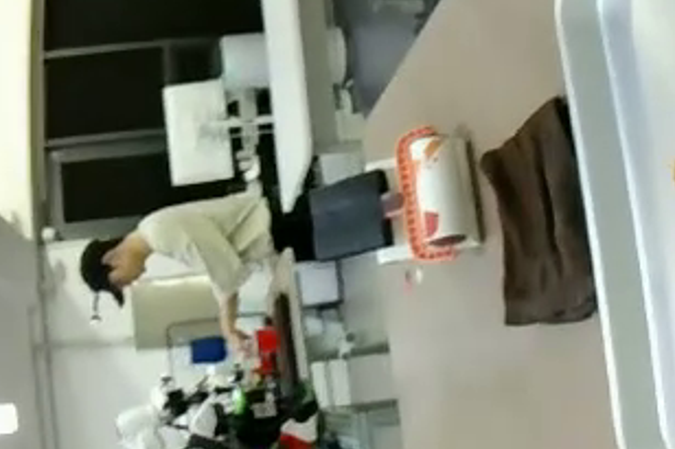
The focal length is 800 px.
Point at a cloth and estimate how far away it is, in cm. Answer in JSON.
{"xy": [533, 174], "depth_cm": 62.7}
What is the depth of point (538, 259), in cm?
62.4
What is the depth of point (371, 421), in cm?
255.9
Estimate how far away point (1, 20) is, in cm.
502.6
